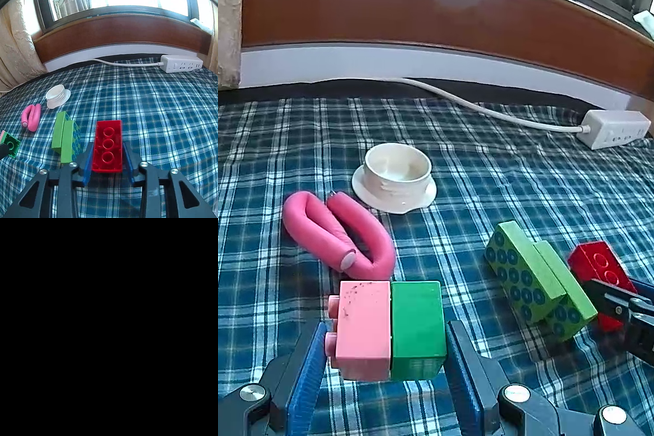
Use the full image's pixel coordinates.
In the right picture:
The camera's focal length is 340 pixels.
Please estimate how far the surface at [376, 140] lies from the saucer at [395, 207]. Use meters.
about 0.09 meters
Please estimate how far the surface at [558, 250] lies from the surface at [412, 53]. Use meters.
about 0.29 meters
Please estimate how far the red brick at [599, 271] lies from the surface at [334, 410]. Use meters.
about 0.19 meters
Please estimate how far the surface at [257, 76] lies from the surface at [430, 132]. Use meters.
about 0.22 meters
Estimate the camera's range to the red brick at [599, 271]. Use meters.
about 0.22 meters
Which one is less deep in the scene, the saucer at [395, 207] or the surface at [430, 132]?
the saucer at [395, 207]
Of the surface at [558, 250] and the surface at [568, 198], which lies nearer to the camera?
the surface at [558, 250]
the camera and the surface at [334, 410] more than 0.1 meters apart? (yes/no)
yes
